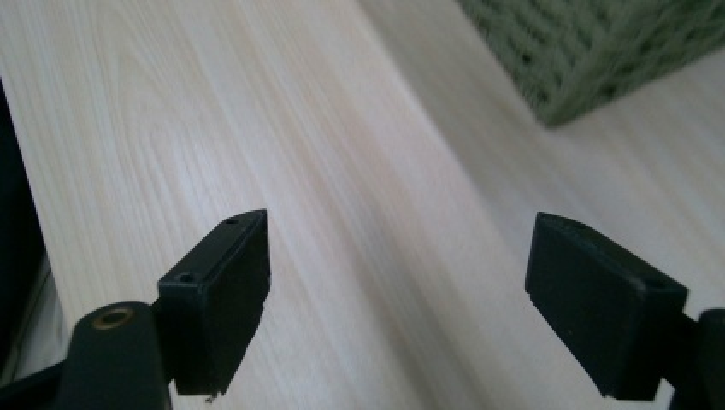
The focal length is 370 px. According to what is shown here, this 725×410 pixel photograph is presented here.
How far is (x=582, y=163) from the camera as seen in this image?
153mm

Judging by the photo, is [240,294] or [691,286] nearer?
[240,294]

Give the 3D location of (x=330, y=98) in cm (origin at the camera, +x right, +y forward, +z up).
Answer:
(-1.4, 17.7, 5.2)

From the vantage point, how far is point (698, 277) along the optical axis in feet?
0.449

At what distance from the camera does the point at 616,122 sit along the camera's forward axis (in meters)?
0.154

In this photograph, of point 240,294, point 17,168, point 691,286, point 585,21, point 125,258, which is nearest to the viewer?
point 240,294

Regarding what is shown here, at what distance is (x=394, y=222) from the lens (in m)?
0.159

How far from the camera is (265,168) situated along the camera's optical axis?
0.570 feet

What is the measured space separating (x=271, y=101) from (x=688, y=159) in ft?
0.593

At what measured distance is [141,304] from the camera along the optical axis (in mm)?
67

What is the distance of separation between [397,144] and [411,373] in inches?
3.77

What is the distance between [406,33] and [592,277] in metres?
0.146

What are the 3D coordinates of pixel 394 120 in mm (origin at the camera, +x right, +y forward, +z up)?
(15, 170, 39)

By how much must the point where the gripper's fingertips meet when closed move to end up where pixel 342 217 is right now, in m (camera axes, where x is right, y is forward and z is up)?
(-0.017, 0.050, 0.003)

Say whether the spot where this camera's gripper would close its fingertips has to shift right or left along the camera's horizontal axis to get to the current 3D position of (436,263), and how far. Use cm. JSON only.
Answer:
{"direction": "right", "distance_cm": 2.2}

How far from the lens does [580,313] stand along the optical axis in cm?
7.8

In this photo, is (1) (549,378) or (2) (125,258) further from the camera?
(2) (125,258)

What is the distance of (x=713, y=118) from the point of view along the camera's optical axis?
149mm

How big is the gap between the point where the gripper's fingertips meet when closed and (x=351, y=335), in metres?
0.060

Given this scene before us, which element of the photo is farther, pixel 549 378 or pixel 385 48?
pixel 385 48

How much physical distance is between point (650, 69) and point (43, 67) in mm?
298

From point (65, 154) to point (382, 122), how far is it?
6.49 inches

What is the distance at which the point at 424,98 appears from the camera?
6.69 inches

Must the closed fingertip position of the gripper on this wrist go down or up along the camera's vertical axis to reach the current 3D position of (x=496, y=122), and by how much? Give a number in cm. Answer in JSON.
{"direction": "up", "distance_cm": 4.5}

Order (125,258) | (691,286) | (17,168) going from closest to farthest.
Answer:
1. (691,286)
2. (125,258)
3. (17,168)

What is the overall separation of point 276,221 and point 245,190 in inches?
0.86

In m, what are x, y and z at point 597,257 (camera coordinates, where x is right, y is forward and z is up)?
(0.047, 0.073, -0.010)
